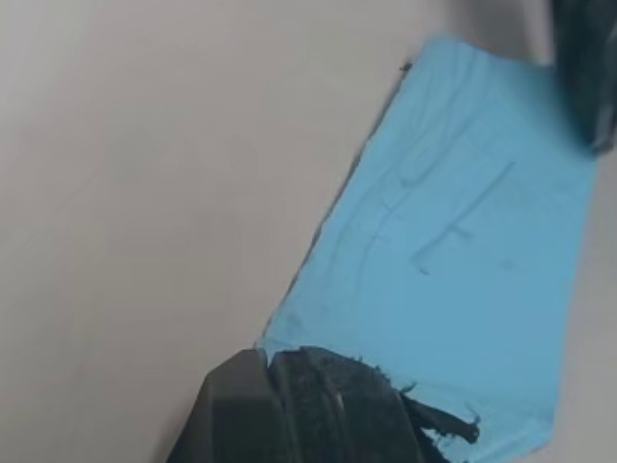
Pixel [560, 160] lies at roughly 14.0 centimeters from the camera.
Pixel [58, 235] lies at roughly 10.6 centimeters from the camera.
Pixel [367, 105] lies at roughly 14.1 centimeters from the camera.
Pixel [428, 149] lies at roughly 13.5 centimeters from the camera.
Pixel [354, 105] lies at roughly 14.0 centimeters from the camera.
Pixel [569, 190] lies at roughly 13.6 centimeters from the camera.
